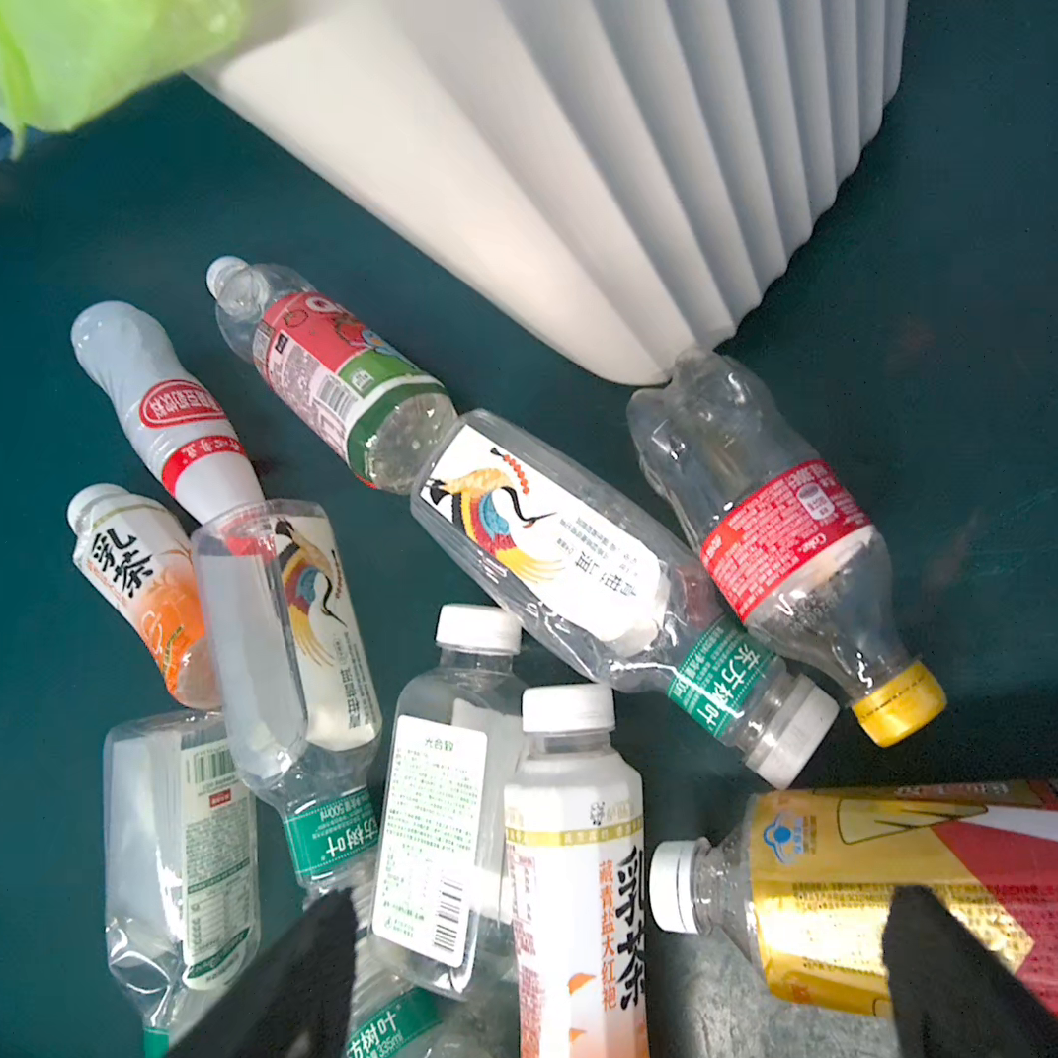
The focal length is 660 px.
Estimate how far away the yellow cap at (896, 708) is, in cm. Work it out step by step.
True span ≈ 2.9 cm
Opposite edges: (865, 730), (937, 681)
Apparent span = √((937 - 865)² + (730 - 681)²) = 87 px
Depth = focal length · true span / apparent span = 660 · 2.9 / 87 = 22.0 cm
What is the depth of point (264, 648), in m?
0.34
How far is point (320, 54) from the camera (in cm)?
12.4
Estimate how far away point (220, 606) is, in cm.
34.4
